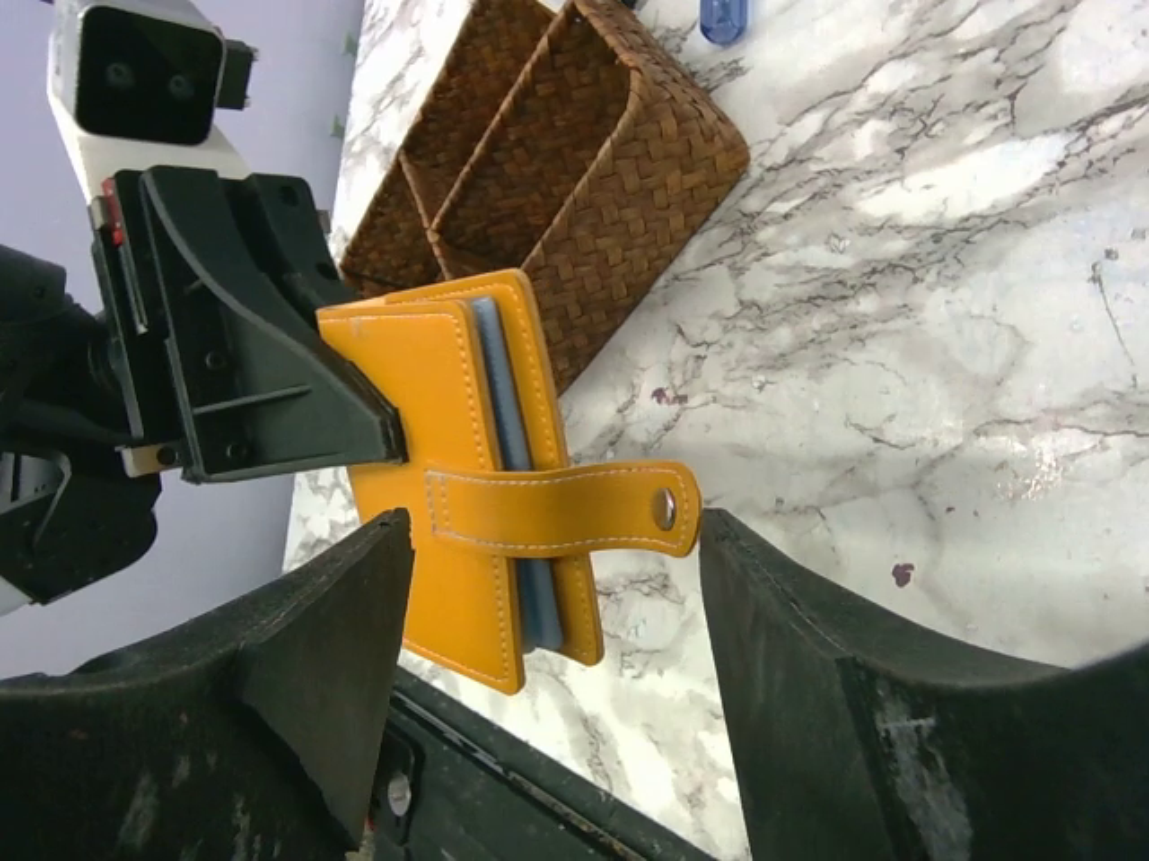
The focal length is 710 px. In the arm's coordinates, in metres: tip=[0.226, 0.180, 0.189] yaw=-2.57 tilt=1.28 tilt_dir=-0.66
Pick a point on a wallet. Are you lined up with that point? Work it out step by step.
Wallet: at (485, 512)
Going straight down, the gripper lands at: (644, 537)
Gap right in the image ≈ -0.028 m
Gap up in the image ≈ 0.007 m
Image right, in the arm's axes = (cos(yaw), sin(yaw)) = (cos(-2.57), sin(-2.57)) = (-0.841, -0.541)
Image up, in the arm's axes = (-sin(yaw), cos(yaw)) = (0.541, -0.841)
Move = gap right × image right + gap up × image up = -0.028 × (-0.841, -0.541) + 0.007 × (0.541, -0.841) = (0.027, 0.009) m
Goal = tip + move = (0.226, 0.180) + (0.027, 0.009) = (0.253, 0.189) m
Length of the move = √(0.027² + 0.009²) = 0.028 m
Lined up (within 0.02 m)? 0.028 ≥ 0.02, so no
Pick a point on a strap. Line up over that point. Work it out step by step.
Strap: at (643, 503)
Going straight down, the gripper lands at: (644, 537)
Gap right in the image ≈ 0.001 m
Gap up in the image ≈ 0.008 m
Image right, in the arm's axes = (cos(yaw), sin(yaw)) = (cos(-2.57), sin(-2.57)) = (-0.841, -0.541)
Image up, in the arm's axes = (-sin(yaw), cos(yaw)) = (0.541, -0.841)
Move = gap right × image right + gap up × image up = 0.001 × (-0.841, -0.541) + 0.008 × (0.541, -0.841) = (0.003, -0.007) m
Goal = tip + move = (0.226, 0.180) + (0.003, -0.007) = (0.229, 0.173) m
Length of the move = √(0.003² + (-0.007)²) = 0.008 m
Already lined up (within 0.02 m)? 0.008 < 0.02, so yes
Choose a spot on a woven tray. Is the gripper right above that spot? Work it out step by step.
Woven tray: at (564, 153)
Going straight down, the gripper lands at: (644, 537)
Gap right in the image ≈ -0.154 m
Gap up in the image ≈ 0.245 m
Image right, in the arm's axes = (cos(yaw), sin(yaw)) = (cos(-2.57), sin(-2.57)) = (-0.841, -0.541)
Image up, in the arm's axes = (-sin(yaw), cos(yaw)) = (0.541, -0.841)
Move = gap right × image right + gap up × image up = -0.154 × (-0.841, -0.541) + 0.245 × (0.541, -0.841) = (0.262, -0.123) m
Goal = tip + move = (0.226, 0.180) + (0.262, -0.123) = (0.488, 0.057) m
Length of the move = √(0.262² + (-0.123)²) = 0.289 m
Lined up (within 0.02 m)? 0.289 ≥ 0.02, so no
